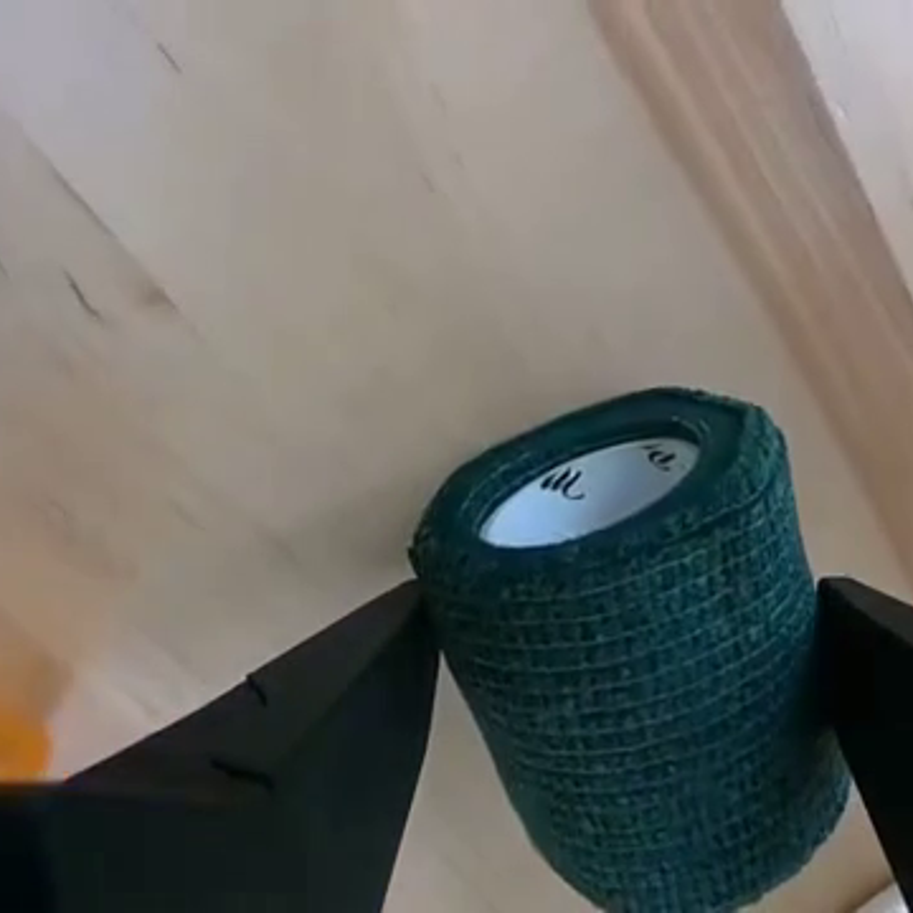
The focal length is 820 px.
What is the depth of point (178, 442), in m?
0.11
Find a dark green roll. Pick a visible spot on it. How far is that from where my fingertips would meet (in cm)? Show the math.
Where the fingertips would meet: pixel (633, 608), depth ≈ 11.0 cm
Dark green roll: pixel (609, 561), depth ≈ 8.3 cm
Forward = object depth - fingertip depth = 8.3 - 11.0 = -2.7 cm
Right of the fingertips ≈ -0.5 cm
Down from the fingertips ≈ -0.9 cm
Total distance = √(forward² + right² + down²) = √((-2.7)² + (-0.5)² + (-0.9)²) = 2.9 cm
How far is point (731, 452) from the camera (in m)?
0.09
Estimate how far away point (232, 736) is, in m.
0.06
